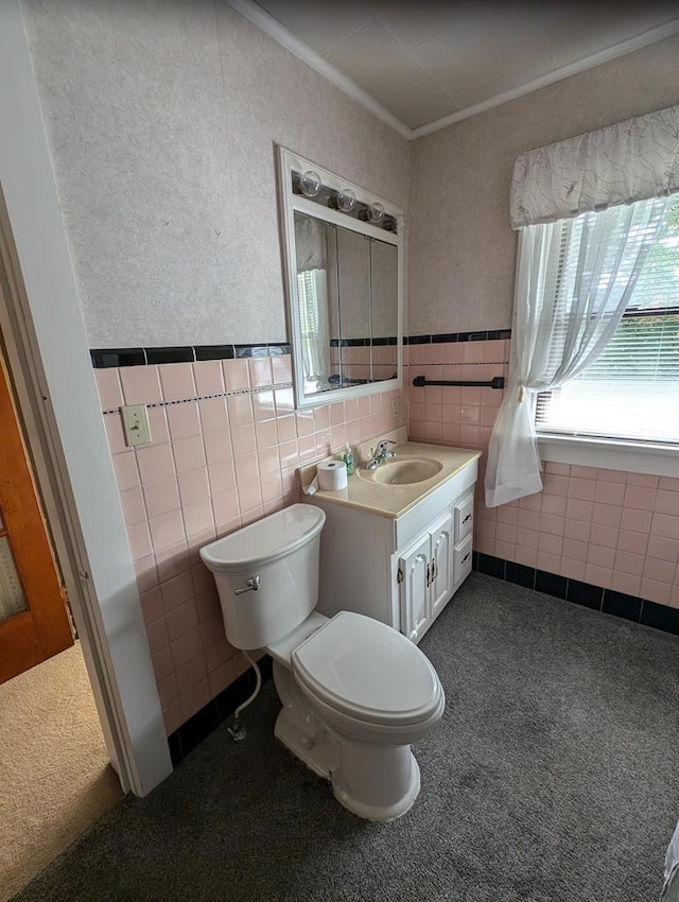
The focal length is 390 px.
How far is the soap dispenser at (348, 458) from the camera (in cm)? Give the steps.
Endpoints: (345, 445), (352, 474)
True size ≈ 14.8 cm
Size in the image = √((352 − 345)² + (474 − 445)²) = 30 px
Distance = focal length × true size ÷ size in the image = 390 × 14.8 ÷ 30 = 192.4 cm
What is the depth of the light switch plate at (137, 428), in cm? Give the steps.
Endpoints: (132, 405), (139, 447)
True size ≈ 12.2 cm
Size in the image = √((139 − 132)² + (447 − 405)²) = 43 px
Distance = focal length × true size ÷ size in the image = 390 × 12.2 ÷ 43 = 110.7 cm
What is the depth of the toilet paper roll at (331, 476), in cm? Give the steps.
Endpoints: (331, 460), (331, 491)
True size ≈ 13.4 cm
Size in the image = 491 − 460 = 31 px
Distance = focal length × true size ÷ size in the image = 390 × 13.4 ÷ 31 = 168.6 cm
